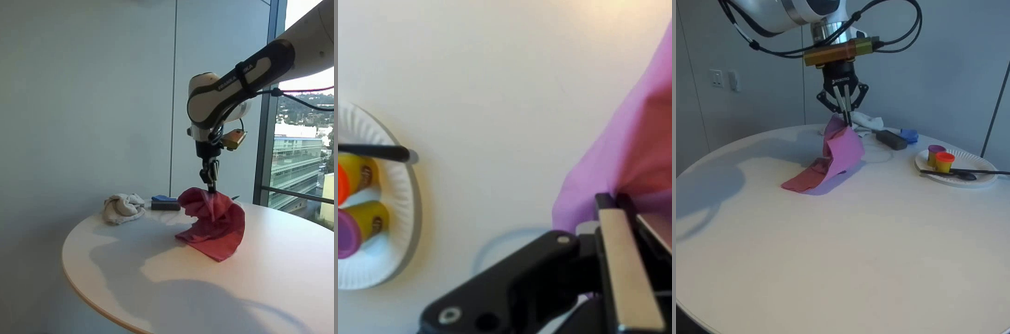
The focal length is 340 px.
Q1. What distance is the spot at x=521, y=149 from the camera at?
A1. Around 12.8in.

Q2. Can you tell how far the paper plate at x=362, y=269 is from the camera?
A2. Around 16.5in.

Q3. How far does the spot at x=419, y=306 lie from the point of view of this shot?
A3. Around 16.7in.

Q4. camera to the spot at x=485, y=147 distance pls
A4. Around 13.4in.

